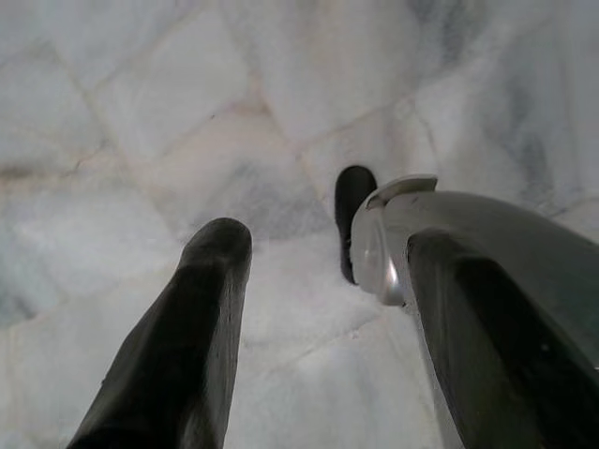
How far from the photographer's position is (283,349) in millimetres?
659

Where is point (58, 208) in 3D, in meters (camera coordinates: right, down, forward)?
(-0.402, -0.026, 0.636)

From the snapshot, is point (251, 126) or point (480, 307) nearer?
point (480, 307)

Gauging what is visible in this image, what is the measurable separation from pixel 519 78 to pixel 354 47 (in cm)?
26.0

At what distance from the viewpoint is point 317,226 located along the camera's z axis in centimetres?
62.6

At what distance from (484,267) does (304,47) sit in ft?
1.92

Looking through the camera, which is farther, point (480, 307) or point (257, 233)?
point (257, 233)

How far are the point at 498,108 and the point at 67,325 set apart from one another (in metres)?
0.81

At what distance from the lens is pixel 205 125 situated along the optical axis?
0.61 m

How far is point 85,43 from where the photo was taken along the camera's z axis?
1.955 ft

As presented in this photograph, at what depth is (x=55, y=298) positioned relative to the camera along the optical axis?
2.157 ft

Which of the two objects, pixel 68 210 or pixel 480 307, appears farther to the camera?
pixel 68 210

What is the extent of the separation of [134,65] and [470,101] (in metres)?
0.53

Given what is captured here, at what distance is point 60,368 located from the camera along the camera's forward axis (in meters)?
0.68

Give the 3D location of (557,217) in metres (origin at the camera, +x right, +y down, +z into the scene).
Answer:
(0.423, -0.012, 0.616)

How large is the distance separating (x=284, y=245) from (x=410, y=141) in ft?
0.86

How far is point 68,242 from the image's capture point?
2.110ft

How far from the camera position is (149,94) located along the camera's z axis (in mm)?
604

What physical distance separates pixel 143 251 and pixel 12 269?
0.23 meters

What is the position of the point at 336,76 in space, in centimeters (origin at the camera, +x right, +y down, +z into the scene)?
(5.9, -23.0, 59.0)

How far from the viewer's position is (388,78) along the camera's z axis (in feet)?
1.93
